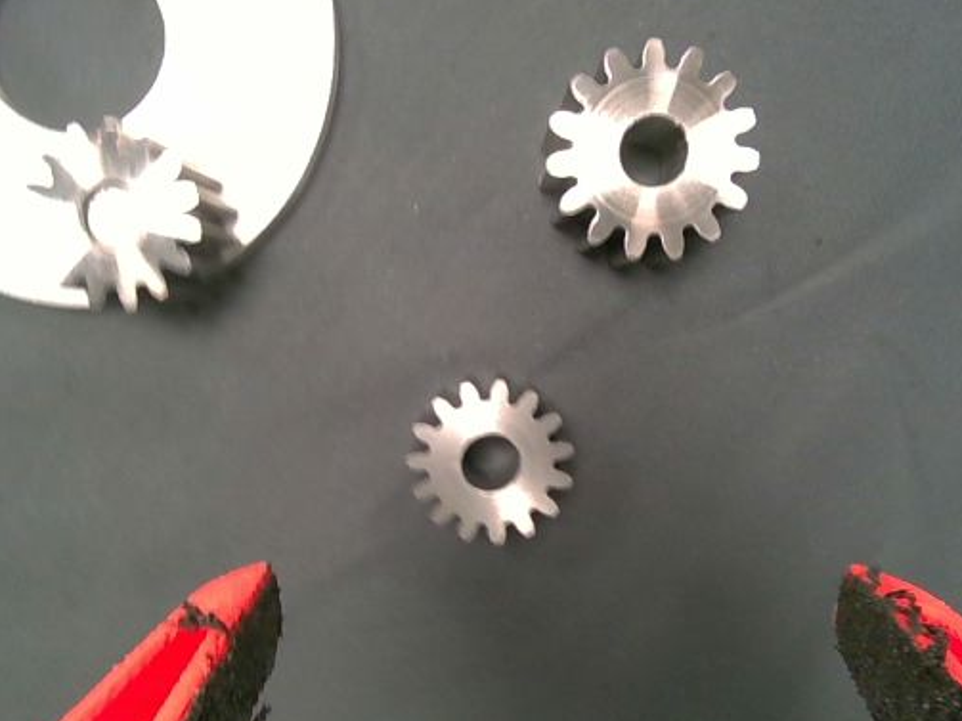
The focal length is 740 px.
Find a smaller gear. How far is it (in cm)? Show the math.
Position in the image: (152, 220)
Opposite edges: (105, 121), (166, 296)
Apparent span = √((166 - 105)² + (296 - 121)²) = 185 px
True span ≈ 4.1 cm
Distance from the camera = focal length × true span / apparent span = 740 × 4.1 / 185 = 16.4 cm
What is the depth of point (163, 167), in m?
0.161
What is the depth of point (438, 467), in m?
0.182
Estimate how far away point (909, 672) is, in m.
0.082
